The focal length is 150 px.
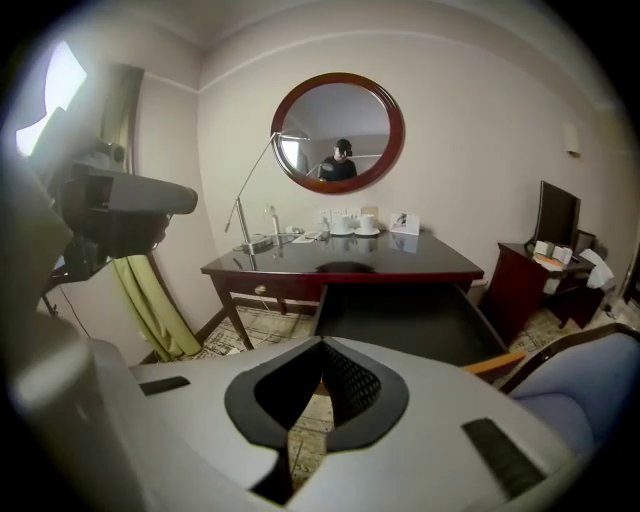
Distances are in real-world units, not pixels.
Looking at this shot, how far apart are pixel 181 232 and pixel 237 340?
3.198 feet

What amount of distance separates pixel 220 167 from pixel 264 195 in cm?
49.1

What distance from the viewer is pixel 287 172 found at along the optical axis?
0.885 metres

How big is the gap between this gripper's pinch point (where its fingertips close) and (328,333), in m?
0.278

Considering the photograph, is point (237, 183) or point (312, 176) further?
point (237, 183)

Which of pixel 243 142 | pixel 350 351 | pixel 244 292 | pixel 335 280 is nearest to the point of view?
pixel 350 351

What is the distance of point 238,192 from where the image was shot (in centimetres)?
103.1

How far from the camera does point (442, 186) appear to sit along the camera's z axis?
2.303ft

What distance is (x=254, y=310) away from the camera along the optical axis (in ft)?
4.702

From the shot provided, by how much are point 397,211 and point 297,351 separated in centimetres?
96.5

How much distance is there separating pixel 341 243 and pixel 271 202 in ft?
2.036

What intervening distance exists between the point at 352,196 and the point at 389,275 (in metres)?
0.626

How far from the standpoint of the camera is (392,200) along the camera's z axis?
0.820 metres

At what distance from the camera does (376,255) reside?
557 mm

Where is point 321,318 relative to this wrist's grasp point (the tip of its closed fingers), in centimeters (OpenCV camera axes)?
(1.5, 10.1, 27.5)

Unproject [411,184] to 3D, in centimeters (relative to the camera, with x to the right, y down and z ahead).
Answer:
(54.5, -44.4, 75.4)

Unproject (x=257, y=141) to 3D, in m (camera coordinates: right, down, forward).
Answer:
(-0.425, -0.825, 0.853)

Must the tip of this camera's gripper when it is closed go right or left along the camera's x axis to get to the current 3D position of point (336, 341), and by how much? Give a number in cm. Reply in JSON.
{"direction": "right", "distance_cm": 2.0}

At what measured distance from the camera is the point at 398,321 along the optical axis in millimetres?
355

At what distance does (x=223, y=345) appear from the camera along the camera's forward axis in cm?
102.5

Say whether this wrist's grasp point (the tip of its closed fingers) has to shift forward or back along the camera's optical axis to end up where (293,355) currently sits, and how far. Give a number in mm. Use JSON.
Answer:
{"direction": "back", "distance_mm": 28}

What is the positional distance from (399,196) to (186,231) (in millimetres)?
1552

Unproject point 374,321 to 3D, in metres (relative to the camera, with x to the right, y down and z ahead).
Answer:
(0.147, 0.162, 0.368)

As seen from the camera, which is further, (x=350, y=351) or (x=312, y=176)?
(x=312, y=176)

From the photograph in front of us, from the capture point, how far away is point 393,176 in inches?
30.16

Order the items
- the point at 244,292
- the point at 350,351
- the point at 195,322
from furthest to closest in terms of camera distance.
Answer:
the point at 195,322 → the point at 244,292 → the point at 350,351

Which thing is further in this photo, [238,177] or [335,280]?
[238,177]
